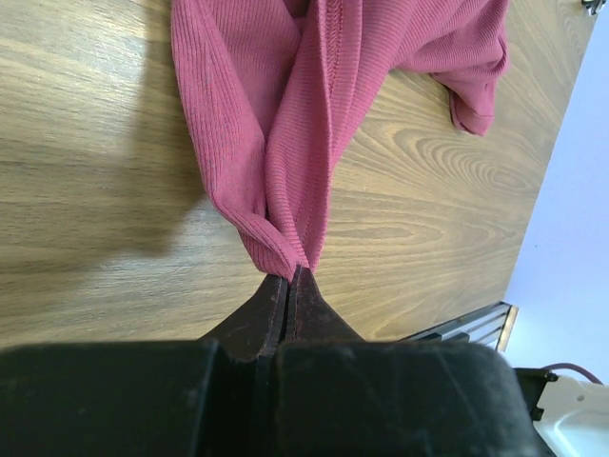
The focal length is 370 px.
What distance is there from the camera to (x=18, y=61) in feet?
0.375

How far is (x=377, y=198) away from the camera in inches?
11.00

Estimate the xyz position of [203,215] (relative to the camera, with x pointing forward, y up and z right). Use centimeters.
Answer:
(17.7, 0.9, -4.9)

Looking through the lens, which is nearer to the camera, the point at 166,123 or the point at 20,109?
the point at 20,109

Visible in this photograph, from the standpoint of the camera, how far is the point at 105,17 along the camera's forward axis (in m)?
0.127

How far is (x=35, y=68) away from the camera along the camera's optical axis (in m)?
0.118

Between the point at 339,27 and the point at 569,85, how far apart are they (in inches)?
23.34

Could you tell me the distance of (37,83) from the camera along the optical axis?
11.9 centimetres

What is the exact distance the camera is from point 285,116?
16.2cm

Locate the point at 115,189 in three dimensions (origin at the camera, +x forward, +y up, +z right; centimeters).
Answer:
(14.5, 1.7, -7.5)

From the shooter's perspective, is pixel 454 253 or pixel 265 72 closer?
pixel 265 72

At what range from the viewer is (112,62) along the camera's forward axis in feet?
0.434

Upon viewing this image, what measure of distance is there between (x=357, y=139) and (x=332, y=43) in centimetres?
8.6

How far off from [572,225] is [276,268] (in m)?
0.680

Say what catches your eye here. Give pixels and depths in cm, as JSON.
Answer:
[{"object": "ribbed cloth", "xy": [285, 124], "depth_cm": 16.1}]

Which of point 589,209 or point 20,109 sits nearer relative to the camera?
point 20,109

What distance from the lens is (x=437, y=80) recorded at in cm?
28.7

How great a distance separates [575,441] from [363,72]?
37.1 cm
